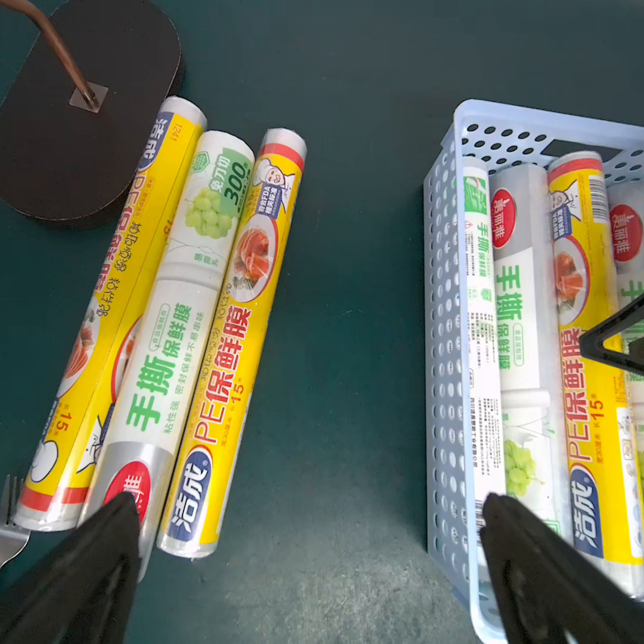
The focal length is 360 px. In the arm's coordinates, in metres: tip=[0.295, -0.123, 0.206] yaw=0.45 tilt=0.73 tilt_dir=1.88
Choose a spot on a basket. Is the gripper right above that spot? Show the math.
Basket: pixel (443, 346)
Where the gripper would land: (284, 447)
Gap right in the picture ≈ 0.118 m
Gap up in the picture ≈ 0.070 m
Picture right, in the arm's axes = (cos(yaw), sin(yaw)) = (cos(0.45), sin(0.45)) = (0.900, 0.435)
Picture up, in the arm's axes = (-sin(yaw), cos(yaw)) = (-0.435, 0.900)
Move = gap right · picture right + gap up · picture up = 0.118 · (0.900, 0.435) + 0.070 · (-0.435, 0.900) = (0.076, 0.114) m
Target = tip + move = (0.295, -0.123) + (0.076, 0.114) = (0.371, -0.009) m
Distance to move = √(0.076² + 0.114²) = 0.137 m
Lined up (within 0.02 m)? 0.137 ≥ 0.02, so no
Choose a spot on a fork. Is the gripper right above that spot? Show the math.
Fork: pixel (1, 535)
Where the gripper would land: (284, 447)
Gap right in the picture ≈ -0.195 m
Gap up in the picture ≈ -0.051 m
Picture right, in the arm's axes = (cos(yaw), sin(yaw)) = (cos(0.45), sin(0.45)) = (0.900, 0.435)
Picture up, in the arm's axes = (-sin(yaw), cos(yaw)) = (-0.435, 0.900)
Move = gap right · picture right + gap up · picture up = -0.195 · (0.900, 0.435) + (-0.051) · (-0.435, 0.900) = (-0.153, -0.131) m
Target = tip + move = (0.295, -0.123) + (-0.153, -0.131) = (0.142, -0.254) m
Distance to move = √((-0.153)² + (-0.131)²) = 0.201 m
Lined up (within 0.02 m)? 0.201 ≥ 0.02, so no
